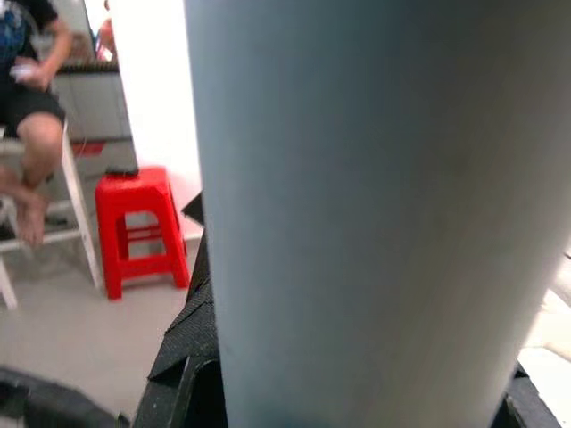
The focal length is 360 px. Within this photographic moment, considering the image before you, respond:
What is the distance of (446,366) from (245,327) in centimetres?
3.0

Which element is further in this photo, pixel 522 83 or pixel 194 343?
pixel 194 343

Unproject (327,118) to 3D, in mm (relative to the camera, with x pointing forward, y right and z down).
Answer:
(39, 5, -10)

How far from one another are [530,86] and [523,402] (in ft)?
0.178

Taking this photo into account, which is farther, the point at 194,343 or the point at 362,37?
the point at 194,343

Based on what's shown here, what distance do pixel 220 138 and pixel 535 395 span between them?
2.70 inches

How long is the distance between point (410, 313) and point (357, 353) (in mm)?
10

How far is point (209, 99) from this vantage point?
0.047 meters

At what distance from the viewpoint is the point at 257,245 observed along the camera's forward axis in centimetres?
4.8

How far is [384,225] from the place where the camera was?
4.3 cm

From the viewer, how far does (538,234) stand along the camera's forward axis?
0.151 ft

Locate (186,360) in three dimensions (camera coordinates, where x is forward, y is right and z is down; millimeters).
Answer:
(64, -18, 26)

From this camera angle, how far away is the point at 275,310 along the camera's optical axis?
5.2 centimetres

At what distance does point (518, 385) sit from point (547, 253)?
0.102 feet

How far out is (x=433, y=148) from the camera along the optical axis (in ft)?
0.127

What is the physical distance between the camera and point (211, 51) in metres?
0.044

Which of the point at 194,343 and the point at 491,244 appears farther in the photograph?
the point at 194,343

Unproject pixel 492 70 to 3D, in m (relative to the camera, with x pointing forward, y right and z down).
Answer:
(0.036, 0.021, -0.014)

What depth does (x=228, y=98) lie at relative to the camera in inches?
1.72

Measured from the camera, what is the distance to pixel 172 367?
0.064 m
